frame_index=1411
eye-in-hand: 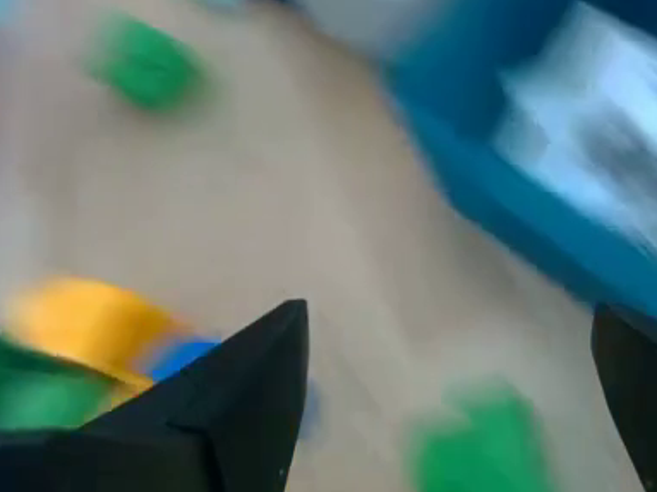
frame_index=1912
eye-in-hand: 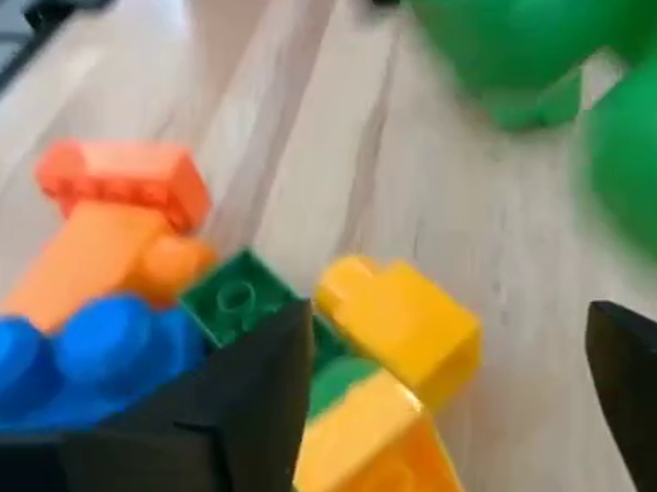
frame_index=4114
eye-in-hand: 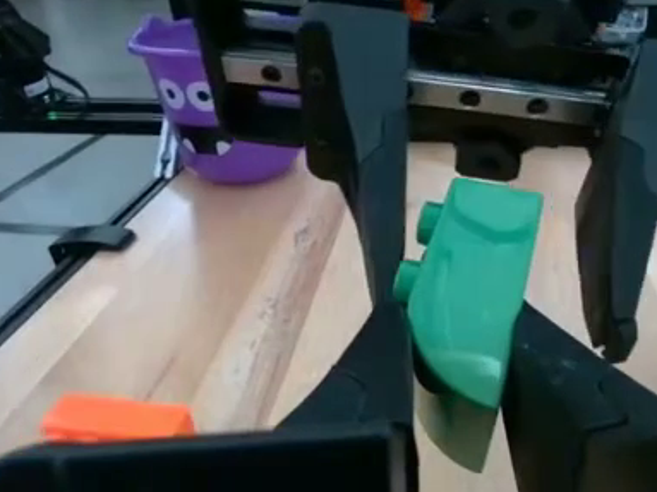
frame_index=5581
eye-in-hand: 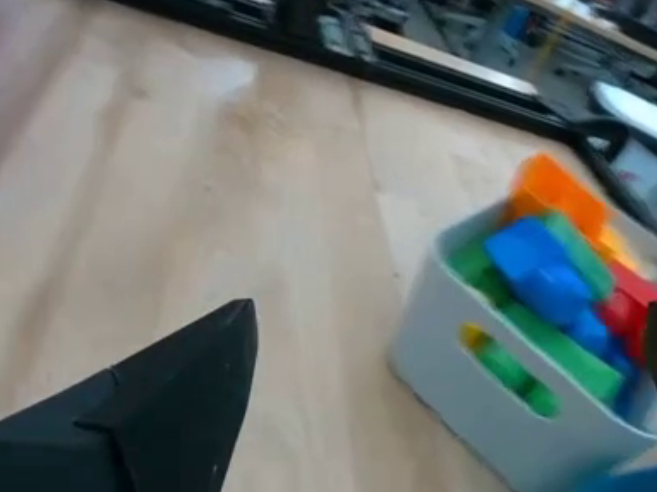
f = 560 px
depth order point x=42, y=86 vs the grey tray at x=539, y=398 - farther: point x=42, y=86
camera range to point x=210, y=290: 0.305 metres
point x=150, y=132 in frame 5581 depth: 0.391 metres
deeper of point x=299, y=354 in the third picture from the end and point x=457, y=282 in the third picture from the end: point x=457, y=282 in the third picture from the end
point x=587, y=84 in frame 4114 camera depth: 0.148 metres
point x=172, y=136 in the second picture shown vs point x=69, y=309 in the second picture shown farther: point x=172, y=136 in the second picture shown
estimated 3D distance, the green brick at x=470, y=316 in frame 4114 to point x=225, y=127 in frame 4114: 0.120 metres
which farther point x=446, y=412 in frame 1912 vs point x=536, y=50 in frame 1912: point x=446, y=412 in frame 1912
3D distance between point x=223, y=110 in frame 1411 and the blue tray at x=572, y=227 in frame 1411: 0.218 metres
